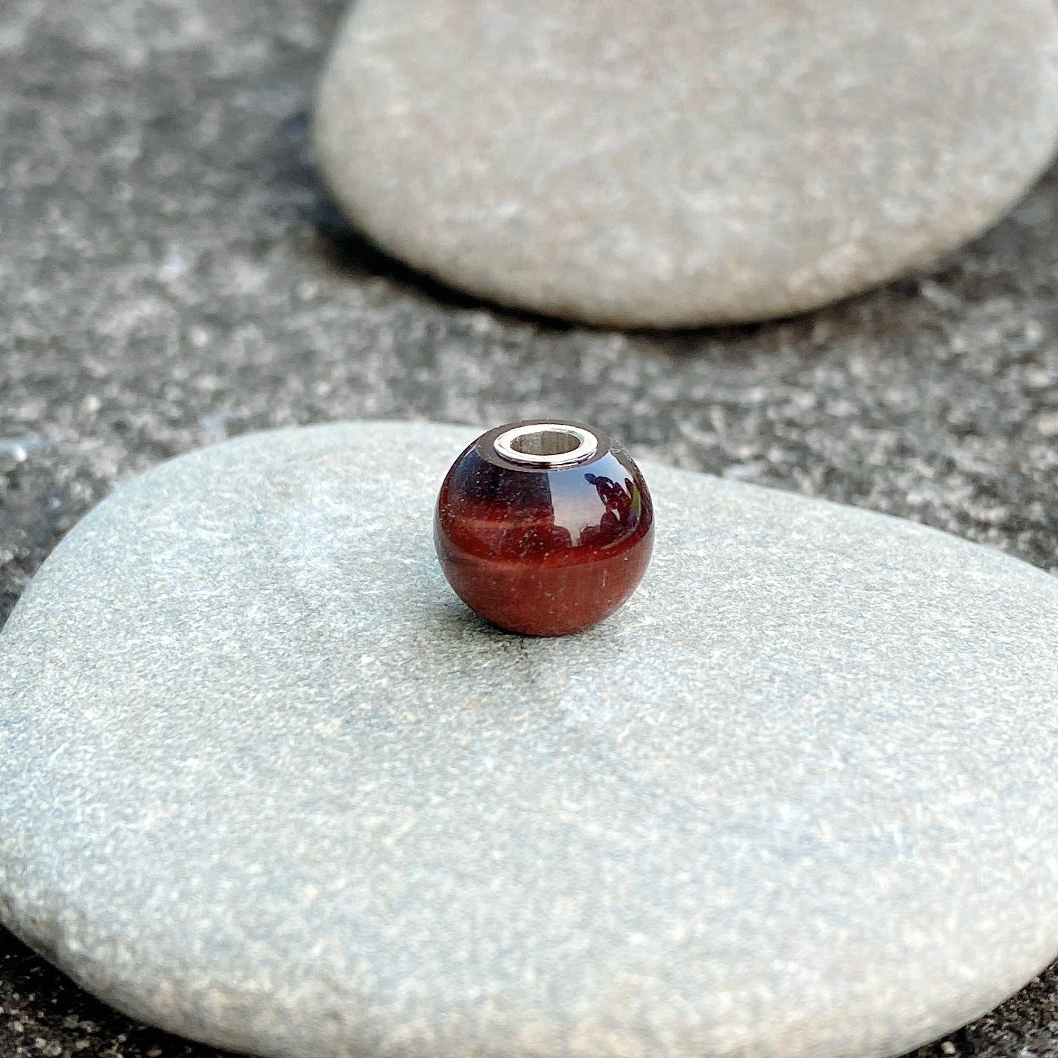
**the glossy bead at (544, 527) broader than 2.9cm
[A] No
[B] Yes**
A

